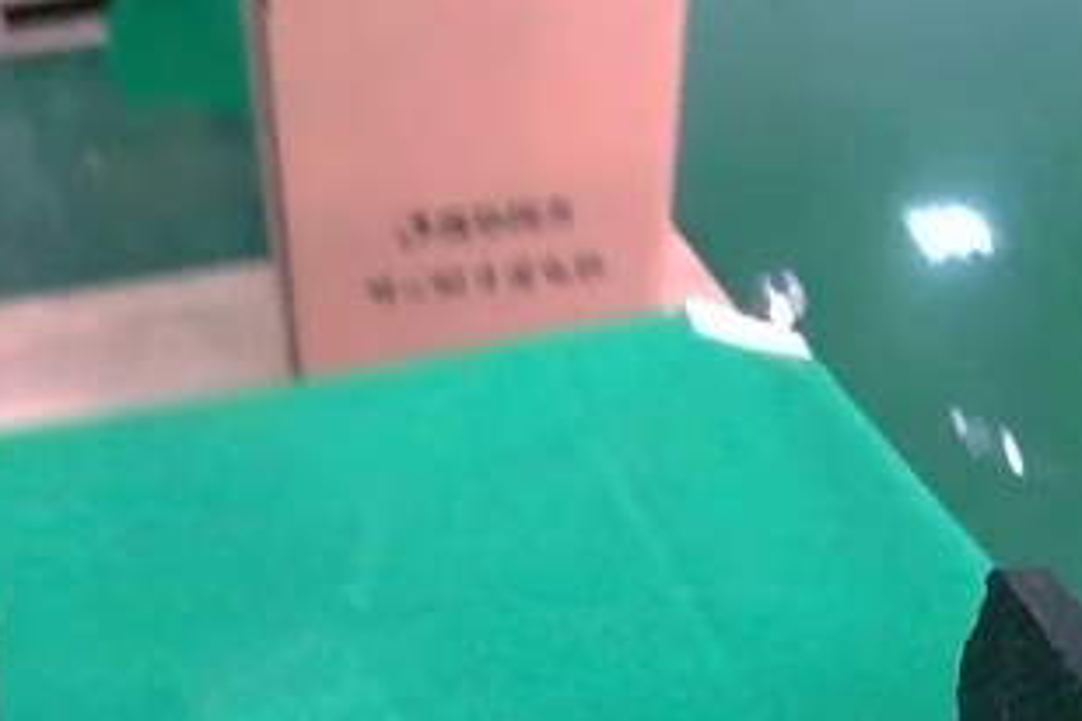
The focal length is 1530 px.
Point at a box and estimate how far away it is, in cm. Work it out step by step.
Location: (467, 36)
Endpoints: (252, 77), (683, 26)
Span in the image = √((683 − 252)² + (77 − 26)²) = 434 px
True span ≈ 40.4 cm
Distance = focal length × true span / span in the image = 1530 × 40.4 / 434 = 142.4 cm
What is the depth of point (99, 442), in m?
0.87
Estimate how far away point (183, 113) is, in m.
2.68
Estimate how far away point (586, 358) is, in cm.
90.5
